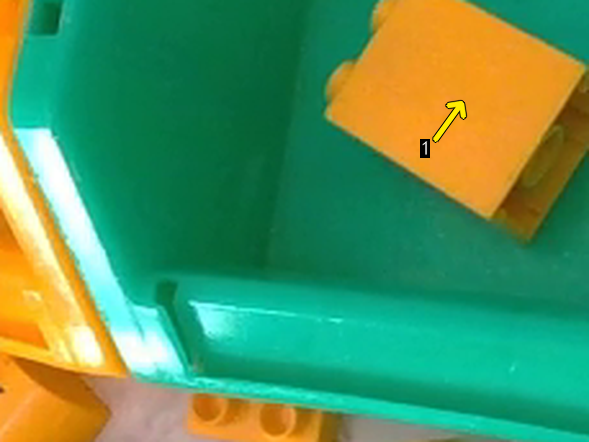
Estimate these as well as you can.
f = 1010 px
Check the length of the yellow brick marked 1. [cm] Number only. 4.9
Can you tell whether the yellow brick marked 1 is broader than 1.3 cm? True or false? True.
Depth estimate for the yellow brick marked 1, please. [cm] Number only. 17.9
